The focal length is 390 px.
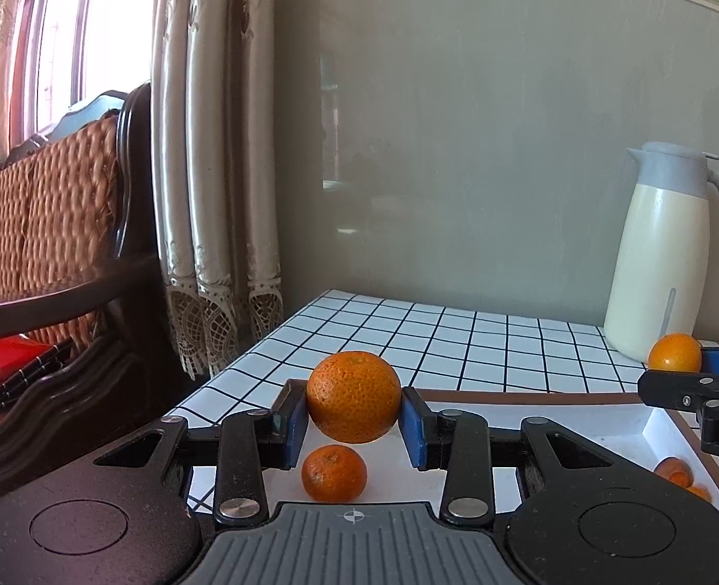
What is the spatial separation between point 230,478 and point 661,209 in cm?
48.5

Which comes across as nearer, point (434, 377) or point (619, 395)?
point (619, 395)

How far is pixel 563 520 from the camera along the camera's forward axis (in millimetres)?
52

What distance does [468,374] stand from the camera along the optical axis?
1.296 feet

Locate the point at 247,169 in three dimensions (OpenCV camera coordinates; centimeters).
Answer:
(-17.0, -18.7, 55.3)

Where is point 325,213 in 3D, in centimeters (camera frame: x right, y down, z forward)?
(-5.5, -12.9, 62.7)

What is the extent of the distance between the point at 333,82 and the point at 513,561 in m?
0.638

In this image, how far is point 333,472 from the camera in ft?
0.731

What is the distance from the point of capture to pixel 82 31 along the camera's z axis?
0.847m

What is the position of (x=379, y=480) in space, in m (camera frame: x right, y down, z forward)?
(0.015, 0.132, 0.252)

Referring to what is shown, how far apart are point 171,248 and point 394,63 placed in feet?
1.471

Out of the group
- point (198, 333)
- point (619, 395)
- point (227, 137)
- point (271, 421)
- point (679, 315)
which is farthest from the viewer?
point (198, 333)

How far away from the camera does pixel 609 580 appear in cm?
3.6

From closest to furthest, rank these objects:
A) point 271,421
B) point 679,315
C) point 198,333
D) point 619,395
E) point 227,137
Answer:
point 271,421 < point 619,395 < point 679,315 < point 227,137 < point 198,333

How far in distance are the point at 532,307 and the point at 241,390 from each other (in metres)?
0.428

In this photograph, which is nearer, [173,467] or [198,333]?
[173,467]

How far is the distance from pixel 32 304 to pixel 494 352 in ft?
2.005

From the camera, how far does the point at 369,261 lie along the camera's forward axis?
0.624 m

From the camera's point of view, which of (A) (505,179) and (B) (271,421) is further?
(A) (505,179)

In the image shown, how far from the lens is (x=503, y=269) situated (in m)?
0.551

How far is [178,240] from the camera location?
55.1 cm

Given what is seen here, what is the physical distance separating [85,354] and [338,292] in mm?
472

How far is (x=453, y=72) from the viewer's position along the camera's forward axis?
0.492 metres
